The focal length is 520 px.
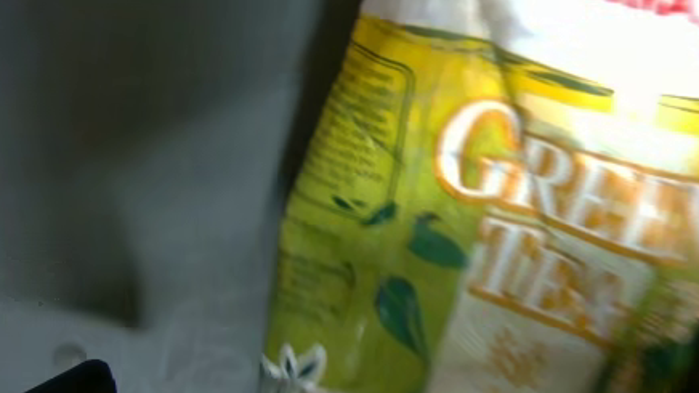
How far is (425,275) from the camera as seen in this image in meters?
0.082

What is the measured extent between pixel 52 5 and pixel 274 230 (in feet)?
0.189

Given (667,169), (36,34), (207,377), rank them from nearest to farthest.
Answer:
(667,169)
(36,34)
(207,377)

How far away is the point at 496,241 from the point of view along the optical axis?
7.9 cm

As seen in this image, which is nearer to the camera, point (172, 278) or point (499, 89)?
point (499, 89)

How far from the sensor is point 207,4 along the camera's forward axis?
0.323ft

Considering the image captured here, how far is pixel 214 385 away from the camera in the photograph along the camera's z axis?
4.72 inches

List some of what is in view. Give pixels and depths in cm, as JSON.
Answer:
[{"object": "yellow-green green tea pack", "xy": [541, 238], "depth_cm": 7.8}]

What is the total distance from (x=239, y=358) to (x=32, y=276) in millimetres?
46

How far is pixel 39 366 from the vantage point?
115 mm

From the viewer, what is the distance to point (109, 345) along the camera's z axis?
115 millimetres

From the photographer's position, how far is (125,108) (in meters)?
0.102

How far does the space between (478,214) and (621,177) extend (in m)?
0.022

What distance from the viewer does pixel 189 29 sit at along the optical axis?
100mm

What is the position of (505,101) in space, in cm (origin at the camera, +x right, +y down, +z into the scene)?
(2.3, -1.4, 7.7)

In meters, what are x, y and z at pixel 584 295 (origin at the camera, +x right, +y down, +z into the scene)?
(0.037, 0.015, 0.078)

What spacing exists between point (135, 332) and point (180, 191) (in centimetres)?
3.4

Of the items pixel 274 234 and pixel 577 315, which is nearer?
pixel 577 315
